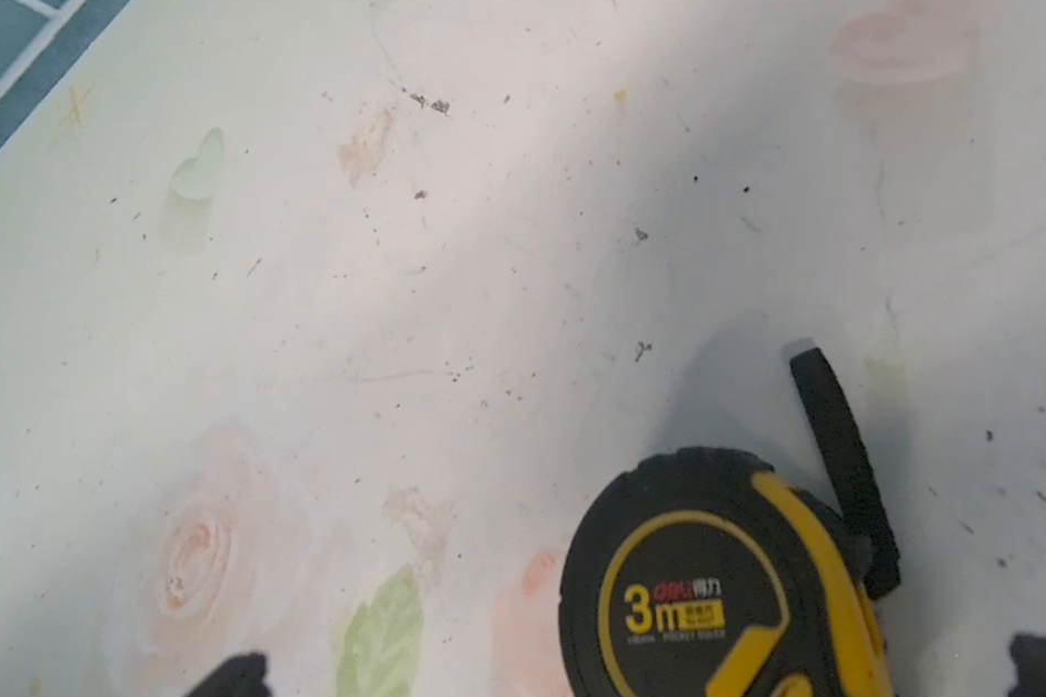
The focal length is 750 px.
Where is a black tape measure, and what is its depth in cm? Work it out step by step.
Location: (718, 583)
Edges: (561, 600), (897, 573)
Size in pixels = sqrt((897 - 561)^2 + (600 - 573)^2) = 337 px
Physical size ≈ 7.2 cm
Distance = focal length * physical size / size in pixels = 750 * 7.2 / 337 = 16.0 cm
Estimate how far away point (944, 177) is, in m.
0.18
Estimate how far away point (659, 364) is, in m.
0.20
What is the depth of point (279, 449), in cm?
26.1
